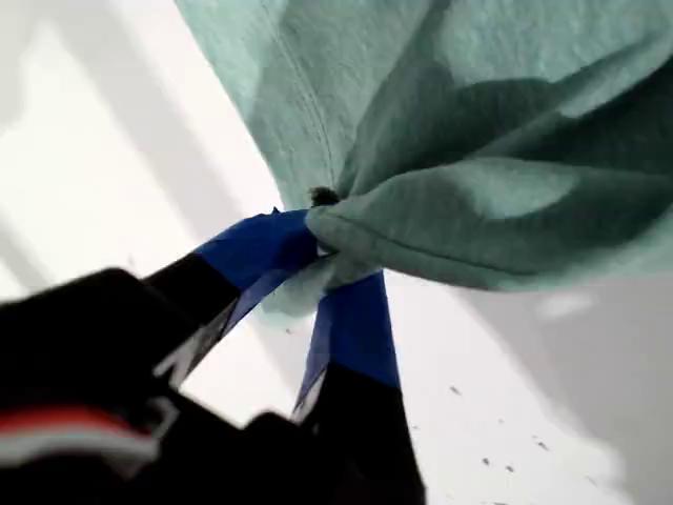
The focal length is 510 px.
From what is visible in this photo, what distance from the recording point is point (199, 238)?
0.692ft

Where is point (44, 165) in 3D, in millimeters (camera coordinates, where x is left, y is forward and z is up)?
(125, 226, 38)

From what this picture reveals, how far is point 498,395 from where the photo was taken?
0.188 m

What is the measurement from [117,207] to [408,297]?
12.9cm

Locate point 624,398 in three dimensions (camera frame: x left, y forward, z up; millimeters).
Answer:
(-92, 164, -46)

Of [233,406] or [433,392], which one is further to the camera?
[233,406]

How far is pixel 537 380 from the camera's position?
0.175 meters

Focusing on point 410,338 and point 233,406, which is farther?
point 233,406

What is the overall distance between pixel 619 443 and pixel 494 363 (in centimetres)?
5.0

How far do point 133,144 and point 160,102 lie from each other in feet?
0.083

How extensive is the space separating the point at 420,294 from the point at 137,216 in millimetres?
123

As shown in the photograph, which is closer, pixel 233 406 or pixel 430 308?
pixel 430 308

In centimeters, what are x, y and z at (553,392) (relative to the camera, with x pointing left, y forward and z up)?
(-7.4, 17.6, -4.7)

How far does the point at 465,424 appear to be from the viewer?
20.6 centimetres

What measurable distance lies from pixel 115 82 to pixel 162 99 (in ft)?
0.067

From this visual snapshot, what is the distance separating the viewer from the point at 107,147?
202 mm

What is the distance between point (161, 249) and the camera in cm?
22.6

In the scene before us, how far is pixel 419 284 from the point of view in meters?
0.179

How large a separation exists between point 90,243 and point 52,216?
0.073 ft

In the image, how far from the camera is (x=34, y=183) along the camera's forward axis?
0.237 meters

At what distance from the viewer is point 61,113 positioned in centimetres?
20.3
